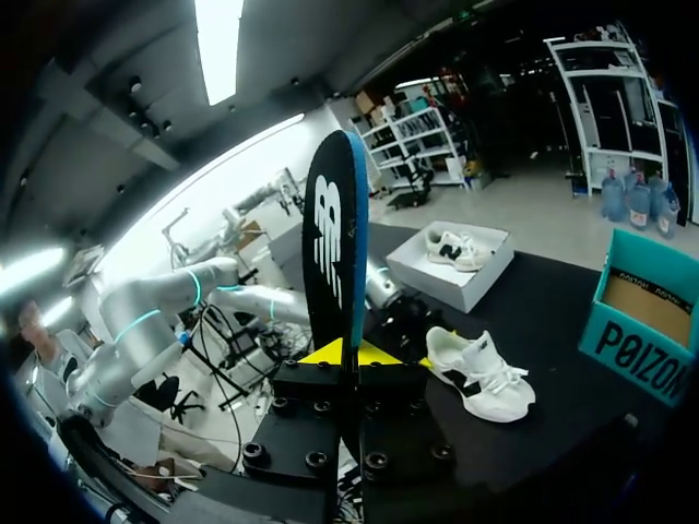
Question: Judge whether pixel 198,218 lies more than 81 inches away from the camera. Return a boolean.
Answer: true

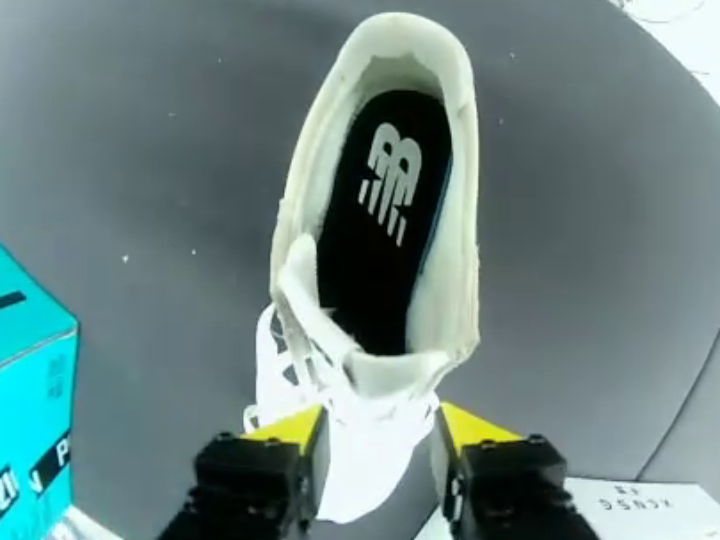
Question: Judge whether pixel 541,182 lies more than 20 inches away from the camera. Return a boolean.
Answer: false

